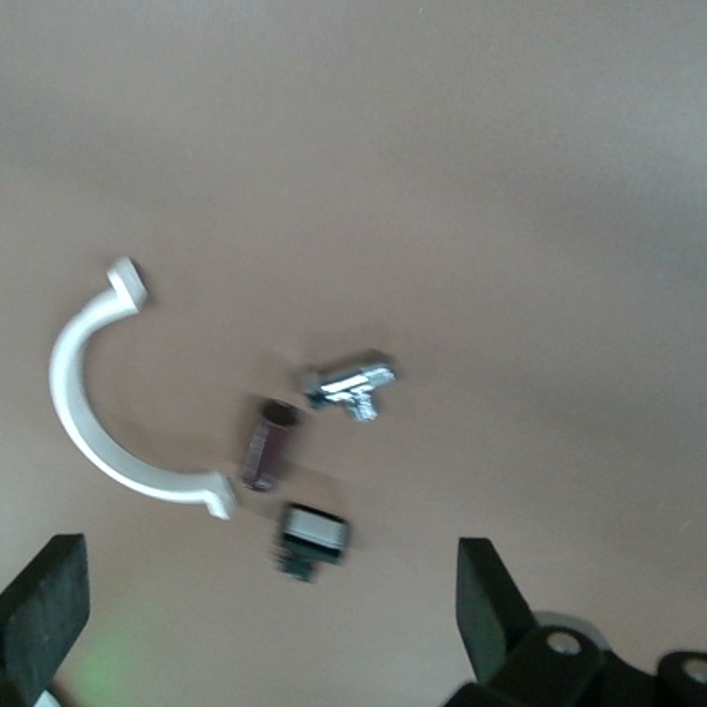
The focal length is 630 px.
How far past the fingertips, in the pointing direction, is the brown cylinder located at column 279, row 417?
Around 0.266 m
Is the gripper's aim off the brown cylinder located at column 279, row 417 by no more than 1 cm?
No
